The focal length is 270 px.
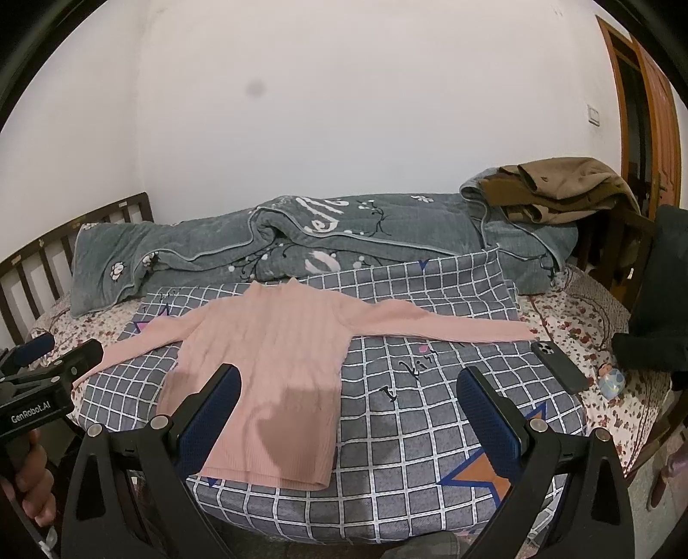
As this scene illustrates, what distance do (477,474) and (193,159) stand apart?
1.422 m

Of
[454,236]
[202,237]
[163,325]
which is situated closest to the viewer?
[163,325]

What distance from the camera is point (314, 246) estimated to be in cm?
71.6

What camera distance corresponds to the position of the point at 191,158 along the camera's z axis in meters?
0.962

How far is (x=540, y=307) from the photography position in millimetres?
562

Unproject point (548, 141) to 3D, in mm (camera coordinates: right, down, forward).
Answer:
(890, -676, 783)

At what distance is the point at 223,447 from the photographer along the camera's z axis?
302 millimetres

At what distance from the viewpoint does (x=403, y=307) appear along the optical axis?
0.540 meters

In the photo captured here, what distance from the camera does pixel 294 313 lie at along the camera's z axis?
0.588 metres

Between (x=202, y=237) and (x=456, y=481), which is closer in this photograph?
(x=456, y=481)

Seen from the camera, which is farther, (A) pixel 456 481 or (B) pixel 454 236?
(B) pixel 454 236

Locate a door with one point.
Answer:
(664, 122)

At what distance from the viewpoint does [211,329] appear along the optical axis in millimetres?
535

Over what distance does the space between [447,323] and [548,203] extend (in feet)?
1.396

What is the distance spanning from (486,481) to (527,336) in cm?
33.1

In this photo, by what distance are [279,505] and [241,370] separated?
241 mm

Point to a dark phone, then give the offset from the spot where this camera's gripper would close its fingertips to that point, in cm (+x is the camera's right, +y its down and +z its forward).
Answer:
[559,366], offset (38.5, 9.7, 23.1)

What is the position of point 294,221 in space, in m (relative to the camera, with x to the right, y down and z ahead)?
(-0.152, -0.201, 0.713)

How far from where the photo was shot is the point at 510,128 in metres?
0.795
